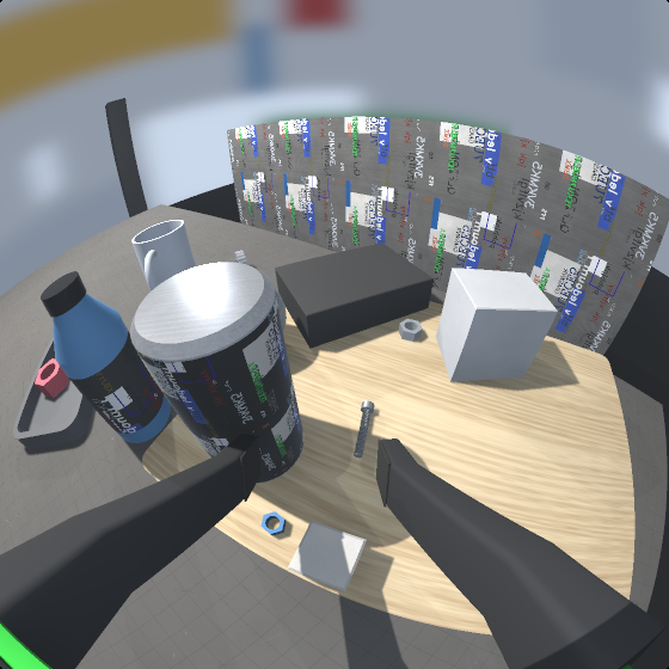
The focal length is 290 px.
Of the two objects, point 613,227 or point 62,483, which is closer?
point 62,483

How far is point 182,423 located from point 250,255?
0.934ft

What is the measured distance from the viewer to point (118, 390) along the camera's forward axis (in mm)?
154

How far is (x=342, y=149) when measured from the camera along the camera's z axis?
24.55 inches

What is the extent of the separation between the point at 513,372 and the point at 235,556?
24.9cm

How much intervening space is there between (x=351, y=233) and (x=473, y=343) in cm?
63.0

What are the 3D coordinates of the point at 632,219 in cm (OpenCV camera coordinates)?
(51.6, -20.0, 28.8)

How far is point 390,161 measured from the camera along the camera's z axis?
0.568m

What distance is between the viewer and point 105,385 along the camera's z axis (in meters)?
0.145

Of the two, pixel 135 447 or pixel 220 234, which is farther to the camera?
pixel 220 234

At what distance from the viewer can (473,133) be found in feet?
1.365

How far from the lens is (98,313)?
0.455ft

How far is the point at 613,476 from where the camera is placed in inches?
5.43

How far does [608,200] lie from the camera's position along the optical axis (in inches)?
12.12

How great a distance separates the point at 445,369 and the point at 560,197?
0.437 metres

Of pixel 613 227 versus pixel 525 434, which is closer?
pixel 525 434

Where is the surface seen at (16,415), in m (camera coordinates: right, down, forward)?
(-0.369, 0.093, 0.184)
